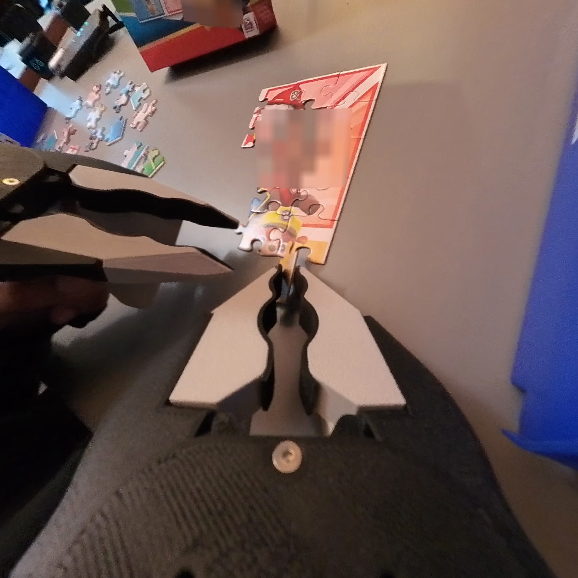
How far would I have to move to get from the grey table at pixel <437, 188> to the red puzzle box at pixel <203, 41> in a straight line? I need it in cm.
30.3 cm.
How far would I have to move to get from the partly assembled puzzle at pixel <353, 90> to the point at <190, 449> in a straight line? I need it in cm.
24.8 cm.
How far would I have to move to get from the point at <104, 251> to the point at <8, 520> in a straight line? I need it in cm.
23.9 cm.
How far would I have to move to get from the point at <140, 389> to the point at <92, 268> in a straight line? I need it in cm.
8.1 cm.
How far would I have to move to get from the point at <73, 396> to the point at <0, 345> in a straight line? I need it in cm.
8.3 cm.
